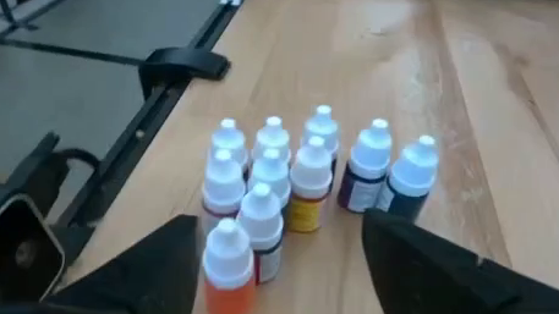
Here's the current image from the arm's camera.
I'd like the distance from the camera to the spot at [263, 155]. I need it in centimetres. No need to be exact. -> 15 cm
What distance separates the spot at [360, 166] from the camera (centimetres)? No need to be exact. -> 18 cm
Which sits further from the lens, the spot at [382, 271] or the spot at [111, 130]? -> the spot at [111, 130]
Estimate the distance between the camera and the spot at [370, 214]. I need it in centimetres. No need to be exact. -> 11 cm
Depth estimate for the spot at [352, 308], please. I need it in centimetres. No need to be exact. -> 16 cm
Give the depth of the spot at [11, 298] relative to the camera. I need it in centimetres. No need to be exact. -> 12 cm
